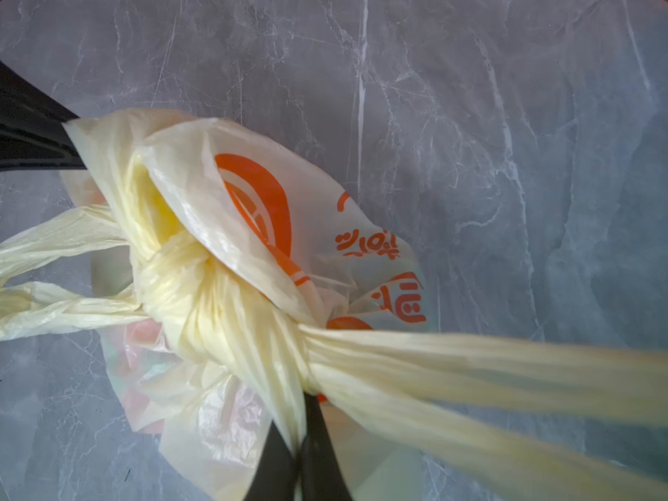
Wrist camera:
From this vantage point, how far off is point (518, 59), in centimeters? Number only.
27.5
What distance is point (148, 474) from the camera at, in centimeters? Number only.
22.2
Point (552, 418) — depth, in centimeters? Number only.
22.9
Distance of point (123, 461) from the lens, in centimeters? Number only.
22.3
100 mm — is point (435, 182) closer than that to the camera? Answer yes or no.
No.
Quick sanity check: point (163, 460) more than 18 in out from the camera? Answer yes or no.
No.
